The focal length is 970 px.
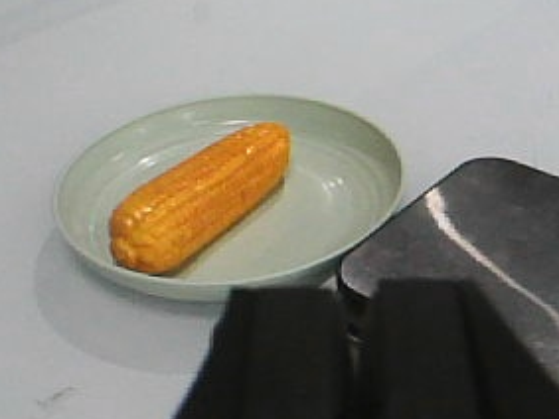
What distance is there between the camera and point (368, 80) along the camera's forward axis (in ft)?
2.34

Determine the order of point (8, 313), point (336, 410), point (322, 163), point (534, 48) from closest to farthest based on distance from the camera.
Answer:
point (336, 410), point (8, 313), point (322, 163), point (534, 48)

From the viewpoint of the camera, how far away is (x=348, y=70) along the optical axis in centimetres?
72.8

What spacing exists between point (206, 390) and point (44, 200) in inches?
20.79

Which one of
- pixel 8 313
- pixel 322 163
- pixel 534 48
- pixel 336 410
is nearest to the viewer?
pixel 336 410

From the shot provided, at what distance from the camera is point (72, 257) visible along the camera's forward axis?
55.2cm

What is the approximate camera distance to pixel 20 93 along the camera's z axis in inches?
28.66

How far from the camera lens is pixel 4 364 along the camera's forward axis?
48.5 centimetres

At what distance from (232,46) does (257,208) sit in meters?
0.25

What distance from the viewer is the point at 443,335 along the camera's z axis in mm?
100

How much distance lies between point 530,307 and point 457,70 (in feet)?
1.06

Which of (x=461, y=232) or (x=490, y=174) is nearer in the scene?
(x=461, y=232)

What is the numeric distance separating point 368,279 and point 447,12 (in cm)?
41.7

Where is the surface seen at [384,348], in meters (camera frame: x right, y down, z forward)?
(0.010, 0.013, 0.097)

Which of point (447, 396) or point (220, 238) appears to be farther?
point (220, 238)

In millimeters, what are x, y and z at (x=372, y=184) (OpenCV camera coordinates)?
(55, -14, 571)

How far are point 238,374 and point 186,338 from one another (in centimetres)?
40.1

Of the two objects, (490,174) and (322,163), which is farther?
(322,163)

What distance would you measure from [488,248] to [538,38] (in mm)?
343

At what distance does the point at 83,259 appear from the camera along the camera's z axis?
1.678ft

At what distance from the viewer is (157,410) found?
1.487 feet

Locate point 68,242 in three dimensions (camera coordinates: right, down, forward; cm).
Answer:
(-10.9, 1.6, 51.7)

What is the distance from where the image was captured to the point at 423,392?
0.301 ft
